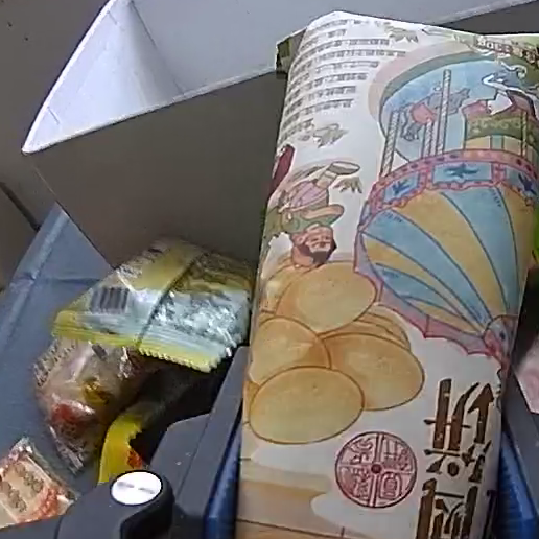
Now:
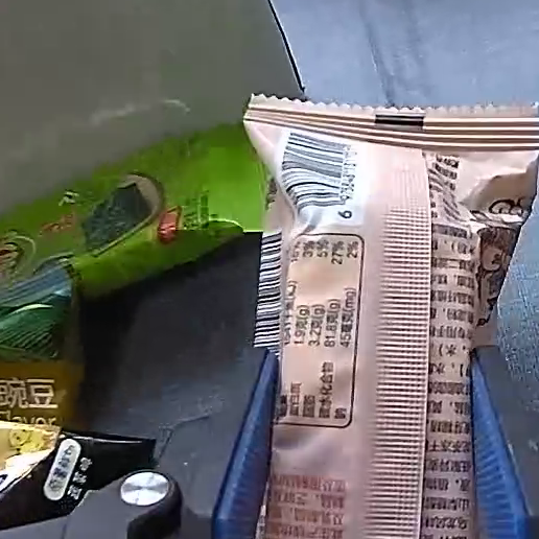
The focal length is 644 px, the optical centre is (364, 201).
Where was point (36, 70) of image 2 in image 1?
hidden
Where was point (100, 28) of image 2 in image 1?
hidden
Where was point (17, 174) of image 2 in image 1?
hidden
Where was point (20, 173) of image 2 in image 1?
hidden
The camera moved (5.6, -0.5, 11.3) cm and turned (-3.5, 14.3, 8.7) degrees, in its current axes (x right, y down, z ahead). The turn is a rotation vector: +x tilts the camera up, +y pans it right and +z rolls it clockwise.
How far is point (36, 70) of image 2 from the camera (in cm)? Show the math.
In image 1: hidden, so can't triangulate
Estimated depth: about 19.0 cm
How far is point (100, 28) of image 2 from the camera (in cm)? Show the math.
In image 1: hidden, so can't triangulate
Estimated depth: about 18.9 cm
